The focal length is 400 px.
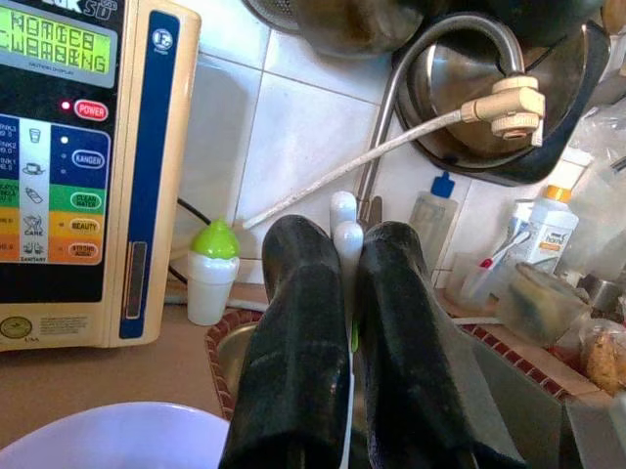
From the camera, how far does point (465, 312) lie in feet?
2.115

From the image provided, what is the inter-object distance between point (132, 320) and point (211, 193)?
204mm

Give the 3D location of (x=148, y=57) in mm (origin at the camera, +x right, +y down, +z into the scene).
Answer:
(-111, -119, 262)

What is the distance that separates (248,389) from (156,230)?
0.896 feet

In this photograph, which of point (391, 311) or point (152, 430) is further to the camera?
point (152, 430)

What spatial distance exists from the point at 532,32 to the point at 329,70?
0.741ft

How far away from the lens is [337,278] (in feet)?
0.264

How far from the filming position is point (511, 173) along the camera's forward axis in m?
0.605

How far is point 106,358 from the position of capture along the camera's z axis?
1.123ft

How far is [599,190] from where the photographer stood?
2.335 ft

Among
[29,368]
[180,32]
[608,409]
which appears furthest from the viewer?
[29,368]

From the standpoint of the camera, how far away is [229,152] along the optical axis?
0.481m

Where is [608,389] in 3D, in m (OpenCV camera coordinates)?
(0.396, 0.206, 0.528)

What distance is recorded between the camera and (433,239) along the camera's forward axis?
600mm

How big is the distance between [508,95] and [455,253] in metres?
0.374

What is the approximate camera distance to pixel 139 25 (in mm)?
253

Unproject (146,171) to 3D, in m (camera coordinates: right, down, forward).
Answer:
(-0.123, -0.047, 0.288)

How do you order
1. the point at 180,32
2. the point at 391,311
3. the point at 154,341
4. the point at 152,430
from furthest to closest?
1. the point at 154,341
2. the point at 180,32
3. the point at 152,430
4. the point at 391,311

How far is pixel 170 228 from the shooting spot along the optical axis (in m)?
0.321

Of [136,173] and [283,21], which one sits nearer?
[136,173]

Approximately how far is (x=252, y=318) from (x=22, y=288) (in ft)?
0.811

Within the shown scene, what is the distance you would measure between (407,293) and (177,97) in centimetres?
26.3
